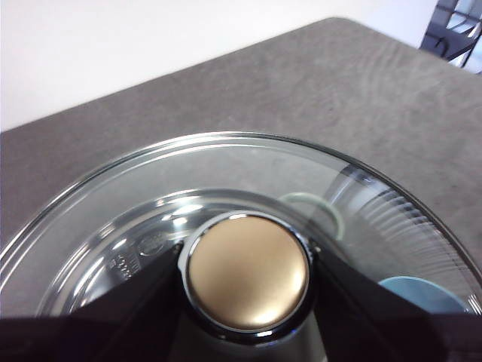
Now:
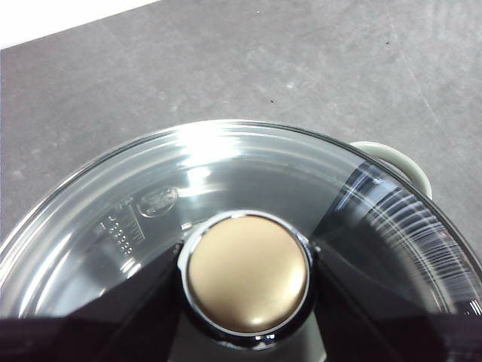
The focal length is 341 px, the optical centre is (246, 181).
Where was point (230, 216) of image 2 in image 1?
moved
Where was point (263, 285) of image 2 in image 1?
moved
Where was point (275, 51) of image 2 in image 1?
[241, 120]
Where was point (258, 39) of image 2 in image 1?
[228, 110]
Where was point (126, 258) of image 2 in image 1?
hidden
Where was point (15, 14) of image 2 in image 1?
[27, 99]
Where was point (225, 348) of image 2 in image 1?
moved
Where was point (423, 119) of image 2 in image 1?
hidden
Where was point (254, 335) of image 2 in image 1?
moved
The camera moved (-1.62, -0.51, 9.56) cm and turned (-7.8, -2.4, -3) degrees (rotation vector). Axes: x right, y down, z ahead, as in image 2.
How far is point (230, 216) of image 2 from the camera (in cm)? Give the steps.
Match in image 1: it moved, so can't triangulate
Depth ≈ 11.2 cm
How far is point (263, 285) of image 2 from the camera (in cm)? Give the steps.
Match in image 1: it moved, so can't triangulate
Depth ≈ 10.0 cm
